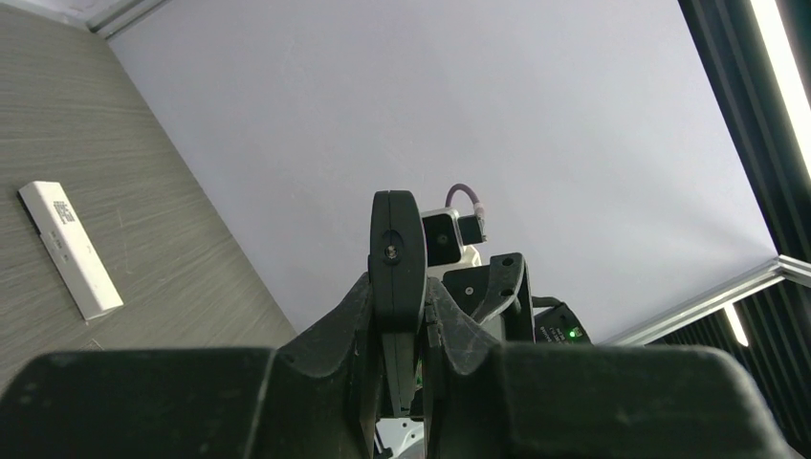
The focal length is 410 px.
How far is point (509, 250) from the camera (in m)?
0.833
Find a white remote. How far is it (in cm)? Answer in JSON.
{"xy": [69, 251], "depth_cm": 42.0}
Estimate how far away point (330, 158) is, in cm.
78.9
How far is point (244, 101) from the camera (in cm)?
76.4
